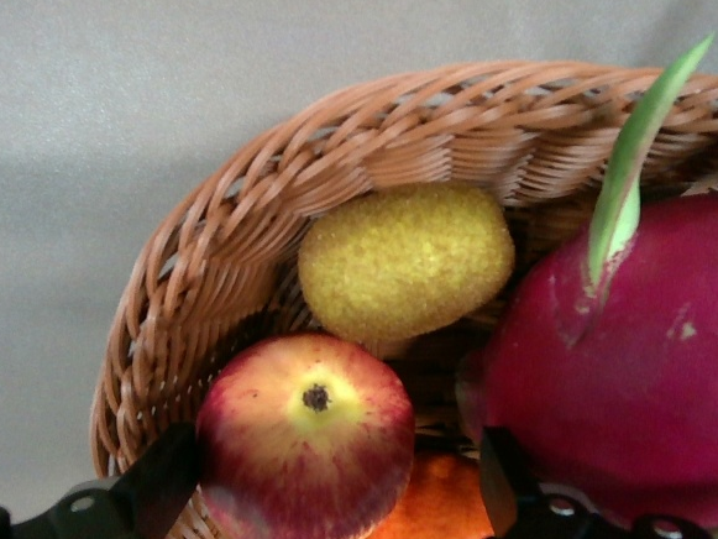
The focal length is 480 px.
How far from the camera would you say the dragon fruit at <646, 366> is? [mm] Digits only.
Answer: 102
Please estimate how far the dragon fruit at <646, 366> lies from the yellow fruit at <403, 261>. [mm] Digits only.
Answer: 62
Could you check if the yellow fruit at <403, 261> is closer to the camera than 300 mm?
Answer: Yep.
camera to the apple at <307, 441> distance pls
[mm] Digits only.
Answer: 133
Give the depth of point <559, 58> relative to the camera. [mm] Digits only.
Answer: 177
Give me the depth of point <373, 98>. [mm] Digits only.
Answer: 122
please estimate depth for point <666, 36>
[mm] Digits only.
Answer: 174
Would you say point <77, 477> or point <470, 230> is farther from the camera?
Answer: point <77, 477>
